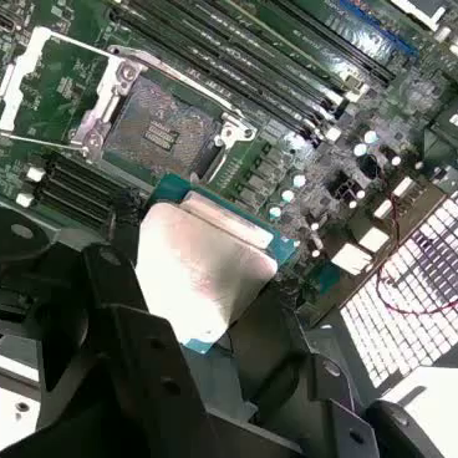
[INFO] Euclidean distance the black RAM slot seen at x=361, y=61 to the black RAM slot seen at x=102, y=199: 7.0 inches
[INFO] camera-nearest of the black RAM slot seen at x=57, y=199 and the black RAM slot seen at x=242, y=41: the black RAM slot seen at x=242, y=41
